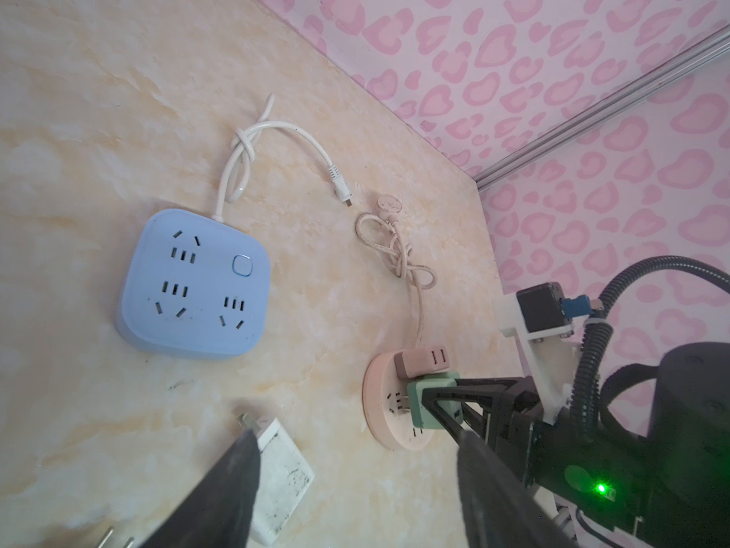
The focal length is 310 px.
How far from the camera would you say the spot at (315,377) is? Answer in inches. approximately 12 inches
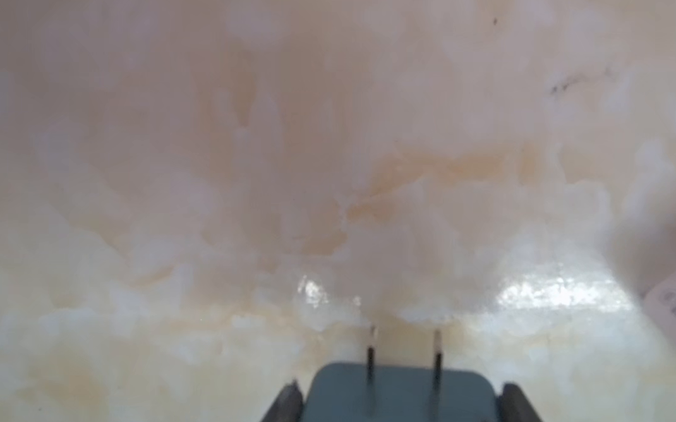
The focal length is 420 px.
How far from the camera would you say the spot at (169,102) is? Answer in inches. approximately 5 inches
